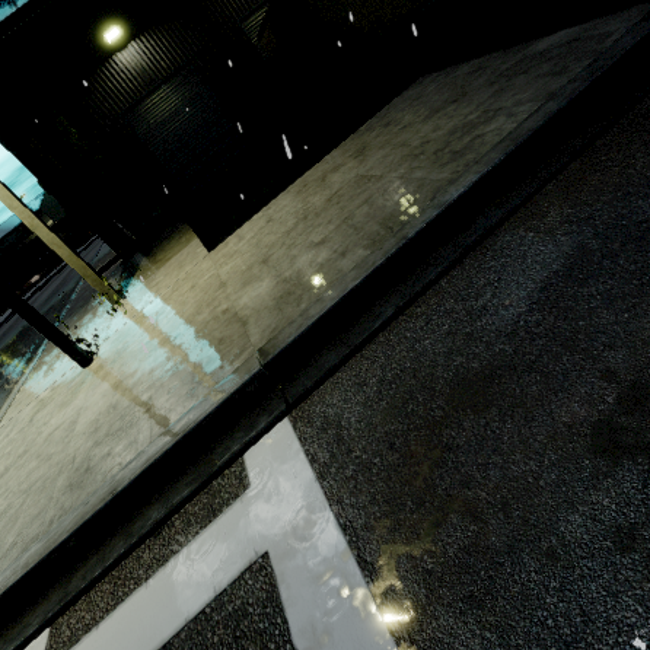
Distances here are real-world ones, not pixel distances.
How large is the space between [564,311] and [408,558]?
1.64m

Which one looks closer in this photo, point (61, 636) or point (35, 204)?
point (61, 636)

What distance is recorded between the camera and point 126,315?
9.21m

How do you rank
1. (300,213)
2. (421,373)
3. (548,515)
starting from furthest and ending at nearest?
1. (300,213)
2. (421,373)
3. (548,515)

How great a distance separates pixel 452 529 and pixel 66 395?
697cm

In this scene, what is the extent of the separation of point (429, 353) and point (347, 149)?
5960 millimetres

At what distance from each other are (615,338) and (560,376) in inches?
13.4

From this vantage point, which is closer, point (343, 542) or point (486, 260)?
point (343, 542)

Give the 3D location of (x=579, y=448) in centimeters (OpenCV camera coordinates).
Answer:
(115, 55, 216)

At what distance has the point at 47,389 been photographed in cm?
861

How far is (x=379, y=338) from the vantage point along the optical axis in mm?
3755

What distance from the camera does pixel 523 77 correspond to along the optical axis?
208 inches

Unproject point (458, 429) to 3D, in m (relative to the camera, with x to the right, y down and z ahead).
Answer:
(0.74, 0.57, 2.65)

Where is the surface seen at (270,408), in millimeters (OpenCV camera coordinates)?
(-444, 669, 3869)

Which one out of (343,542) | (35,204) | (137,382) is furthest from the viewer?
(35,204)

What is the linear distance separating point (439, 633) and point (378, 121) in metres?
8.07

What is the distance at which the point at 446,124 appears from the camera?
578 cm

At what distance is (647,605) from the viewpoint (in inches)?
65.0

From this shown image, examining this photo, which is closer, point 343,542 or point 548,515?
point 548,515

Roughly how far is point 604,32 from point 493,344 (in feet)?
13.9

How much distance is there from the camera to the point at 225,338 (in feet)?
16.6

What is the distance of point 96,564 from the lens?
379cm

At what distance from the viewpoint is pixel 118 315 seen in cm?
966
